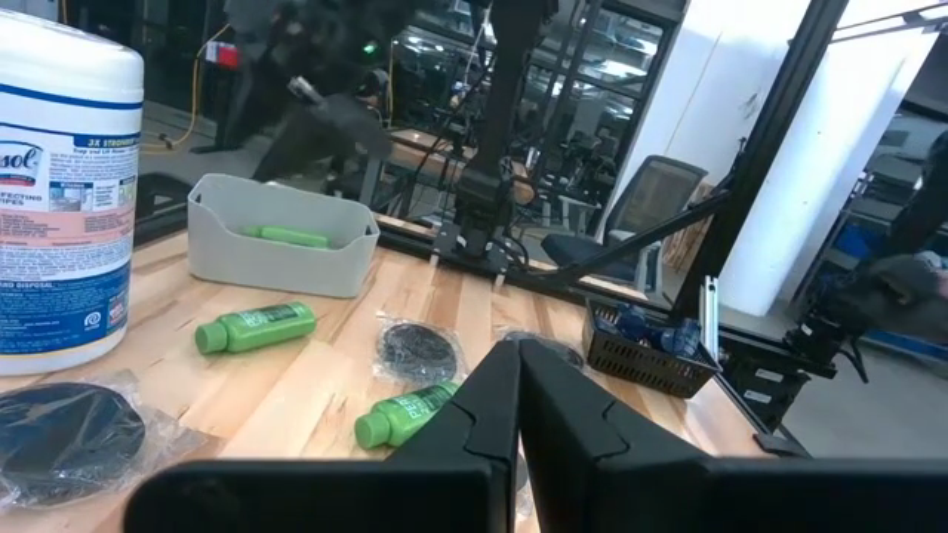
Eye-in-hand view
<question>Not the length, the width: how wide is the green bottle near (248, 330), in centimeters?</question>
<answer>3.4 cm</answer>
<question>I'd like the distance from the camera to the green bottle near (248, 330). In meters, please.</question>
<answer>0.396 m</answer>
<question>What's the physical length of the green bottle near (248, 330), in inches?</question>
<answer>3.9 in</answer>
